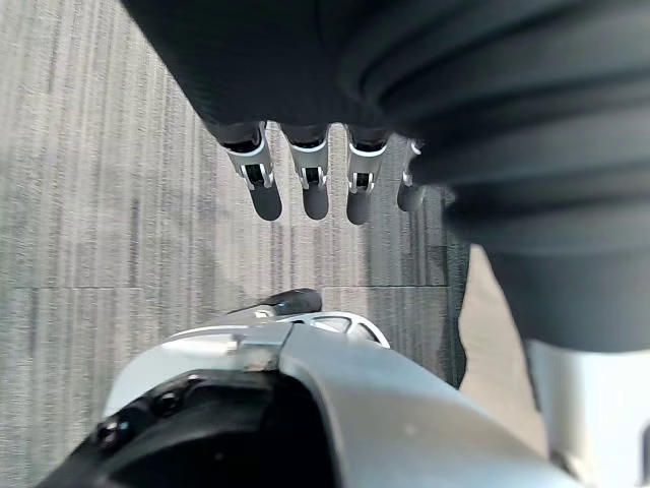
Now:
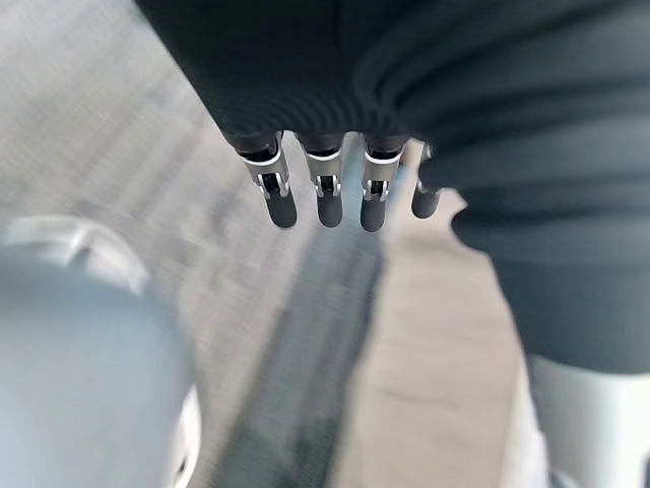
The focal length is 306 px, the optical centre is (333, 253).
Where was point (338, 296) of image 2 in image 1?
hidden
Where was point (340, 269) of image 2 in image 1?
hidden
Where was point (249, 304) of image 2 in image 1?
hidden
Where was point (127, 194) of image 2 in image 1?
hidden
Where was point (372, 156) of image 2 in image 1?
moved
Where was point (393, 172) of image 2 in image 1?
moved
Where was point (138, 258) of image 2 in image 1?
hidden
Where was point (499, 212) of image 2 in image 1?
on the gripper
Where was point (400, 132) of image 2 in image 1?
on the gripper
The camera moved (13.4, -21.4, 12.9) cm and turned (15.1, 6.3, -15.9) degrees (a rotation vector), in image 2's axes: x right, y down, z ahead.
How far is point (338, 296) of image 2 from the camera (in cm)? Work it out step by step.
Match in image 1: hidden, so can't triangulate
Estimated depth ≈ 71.4 cm
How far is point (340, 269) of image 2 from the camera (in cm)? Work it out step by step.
Match in image 1: hidden, so can't triangulate
Estimated depth ≈ 73.3 cm
